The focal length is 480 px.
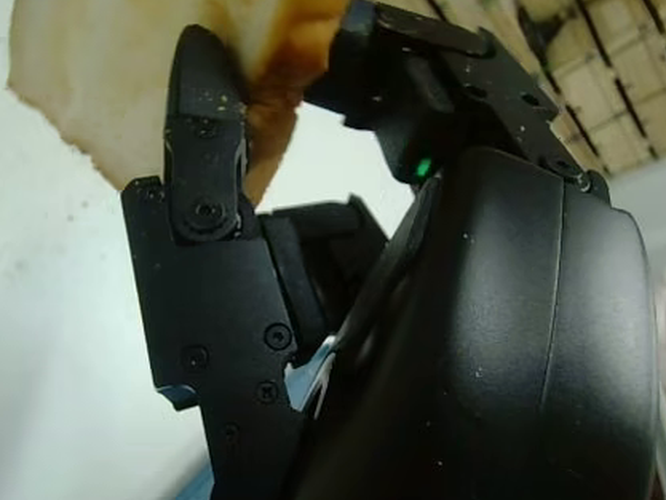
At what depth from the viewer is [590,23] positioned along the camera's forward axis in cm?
243.3

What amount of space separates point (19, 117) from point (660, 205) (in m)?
3.495

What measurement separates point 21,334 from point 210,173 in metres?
0.169

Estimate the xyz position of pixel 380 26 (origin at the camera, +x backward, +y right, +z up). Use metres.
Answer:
(-0.107, 0.010, 0.049)

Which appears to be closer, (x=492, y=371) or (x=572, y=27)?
(x=492, y=371)

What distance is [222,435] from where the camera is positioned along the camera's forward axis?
0.222 feet

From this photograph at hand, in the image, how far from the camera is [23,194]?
8.65 inches

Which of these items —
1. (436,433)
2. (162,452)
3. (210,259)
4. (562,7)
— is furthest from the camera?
(562,7)

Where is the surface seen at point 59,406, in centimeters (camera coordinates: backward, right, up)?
(-20.0, -11.7, -6.7)

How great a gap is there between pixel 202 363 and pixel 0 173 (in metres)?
0.203

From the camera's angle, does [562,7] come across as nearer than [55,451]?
No

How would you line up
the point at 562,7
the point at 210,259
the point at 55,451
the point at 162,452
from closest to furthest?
the point at 210,259 → the point at 55,451 → the point at 162,452 → the point at 562,7

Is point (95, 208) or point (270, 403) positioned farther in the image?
point (95, 208)

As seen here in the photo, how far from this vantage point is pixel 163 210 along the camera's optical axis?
3.02 inches

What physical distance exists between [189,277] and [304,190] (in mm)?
322

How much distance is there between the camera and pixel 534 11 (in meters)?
2.495

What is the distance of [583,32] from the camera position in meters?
2.468

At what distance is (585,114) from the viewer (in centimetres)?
273.6

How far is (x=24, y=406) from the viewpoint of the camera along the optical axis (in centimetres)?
19.0

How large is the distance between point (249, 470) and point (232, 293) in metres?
0.026

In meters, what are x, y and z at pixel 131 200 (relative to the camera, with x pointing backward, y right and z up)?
(-0.076, -0.033, 0.008)

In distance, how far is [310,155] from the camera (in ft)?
1.367

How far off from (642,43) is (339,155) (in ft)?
8.712
